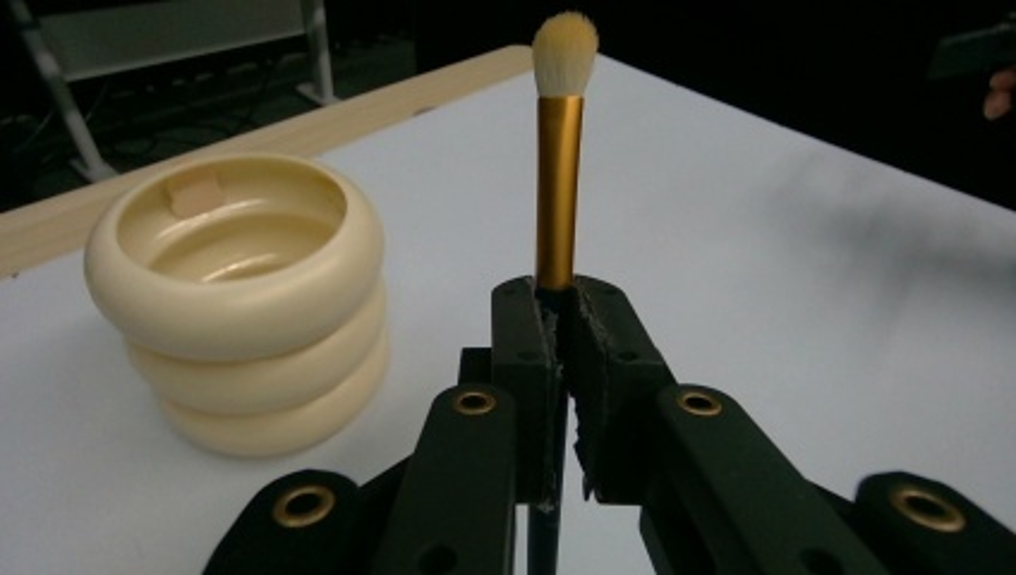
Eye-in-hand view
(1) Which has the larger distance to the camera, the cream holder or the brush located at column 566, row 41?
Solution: the cream holder
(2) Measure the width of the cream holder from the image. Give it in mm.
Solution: 103 mm
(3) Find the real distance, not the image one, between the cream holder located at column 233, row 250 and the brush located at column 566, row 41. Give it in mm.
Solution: 211 mm
